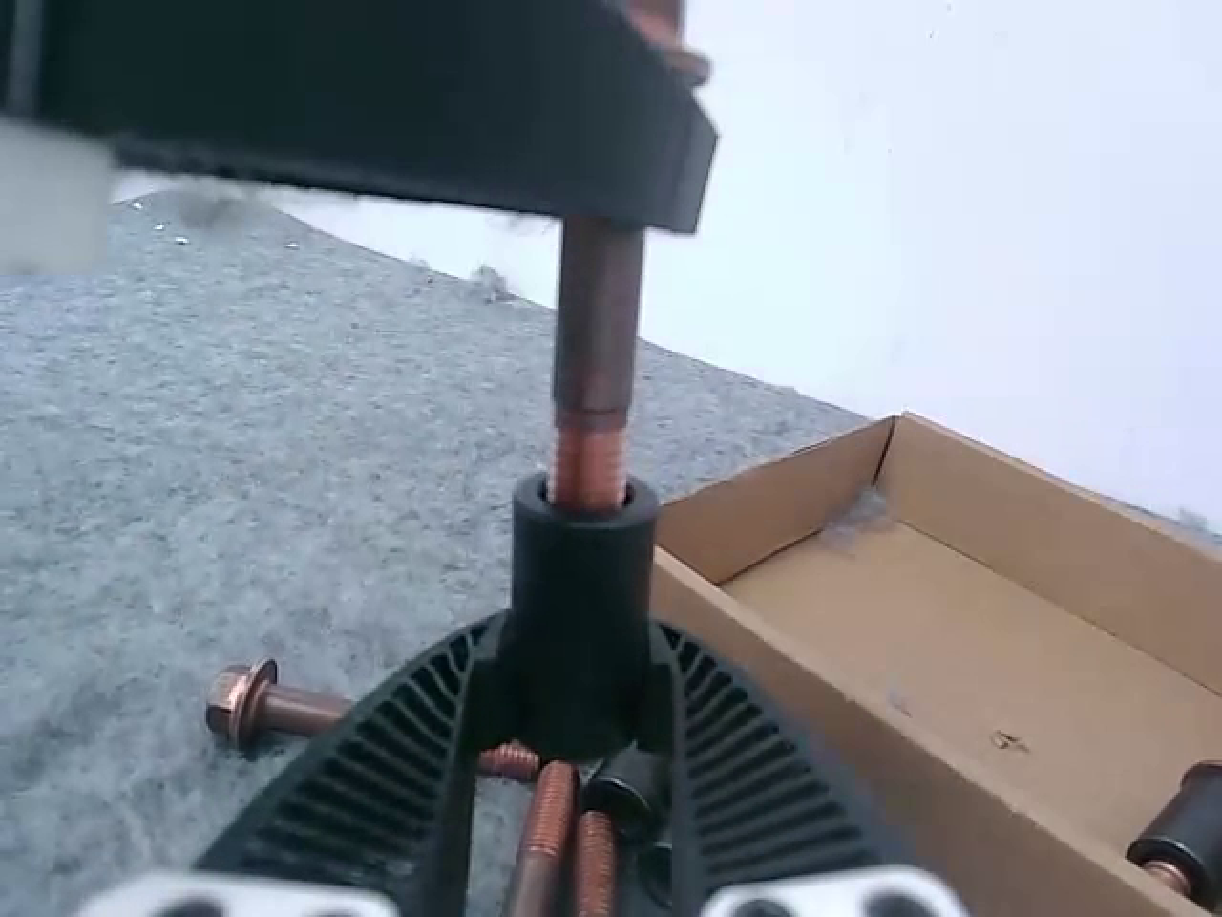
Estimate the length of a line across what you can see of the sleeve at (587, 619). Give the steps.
Real span: about 1.8 cm
Edge pixels: (509, 609), (647, 627)
Span in pixels = sqrt((647 - 509)^2 + (627 - 609)^2) = 139 px
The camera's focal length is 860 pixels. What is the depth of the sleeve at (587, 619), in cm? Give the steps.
Depth = focal length * real span / span in pixels = 860 * 1.8 / 139 = 11.1 cm
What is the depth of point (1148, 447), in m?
0.407
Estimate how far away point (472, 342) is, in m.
0.472
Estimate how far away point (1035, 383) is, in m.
0.425
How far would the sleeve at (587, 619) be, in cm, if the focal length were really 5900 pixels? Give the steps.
Depth = focal length * real span / span in pixels = 5900 * 1.8 / 139 = 76.4 cm
